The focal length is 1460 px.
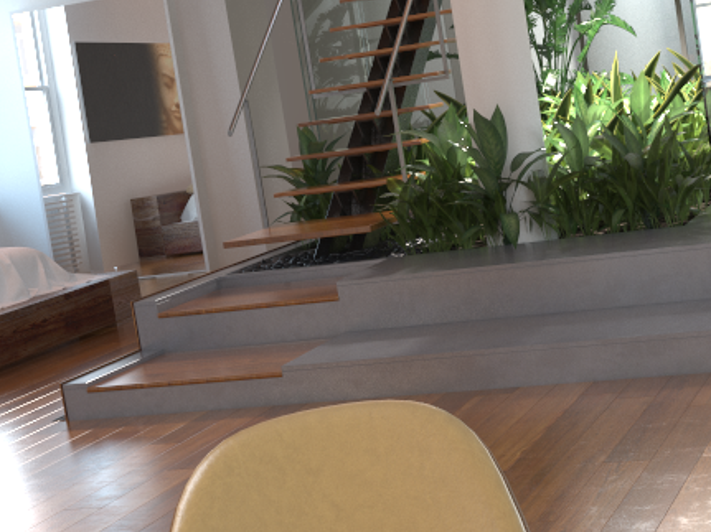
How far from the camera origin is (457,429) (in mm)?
2064

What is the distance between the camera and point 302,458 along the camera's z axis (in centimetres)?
209

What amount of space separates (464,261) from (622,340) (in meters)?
1.21

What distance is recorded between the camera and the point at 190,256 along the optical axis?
10.9m

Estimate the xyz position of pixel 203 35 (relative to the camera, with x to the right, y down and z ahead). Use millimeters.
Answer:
(-1082, -1662, 10653)

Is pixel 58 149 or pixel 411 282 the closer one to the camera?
pixel 411 282

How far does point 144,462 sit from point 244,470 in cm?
324

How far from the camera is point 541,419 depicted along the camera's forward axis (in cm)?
484

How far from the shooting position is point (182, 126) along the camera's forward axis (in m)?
10.7

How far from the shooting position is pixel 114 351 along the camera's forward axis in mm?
7805

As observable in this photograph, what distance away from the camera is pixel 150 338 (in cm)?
667

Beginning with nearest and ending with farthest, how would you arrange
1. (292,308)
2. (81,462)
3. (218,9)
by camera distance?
(81,462) < (292,308) < (218,9)

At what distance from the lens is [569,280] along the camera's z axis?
5.83 m

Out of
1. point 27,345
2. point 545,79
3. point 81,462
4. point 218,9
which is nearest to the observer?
point 81,462

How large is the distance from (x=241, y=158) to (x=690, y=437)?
6.78m

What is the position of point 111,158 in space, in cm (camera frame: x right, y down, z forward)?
(-177, -79, 1099)

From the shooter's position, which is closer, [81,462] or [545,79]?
[81,462]

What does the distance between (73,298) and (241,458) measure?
21.1 feet

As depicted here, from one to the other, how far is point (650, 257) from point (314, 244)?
9.11ft

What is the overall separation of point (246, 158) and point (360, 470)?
28.6 ft

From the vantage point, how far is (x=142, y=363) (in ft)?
21.3

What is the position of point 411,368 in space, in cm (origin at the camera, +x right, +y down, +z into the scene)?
(21, 38, 553)
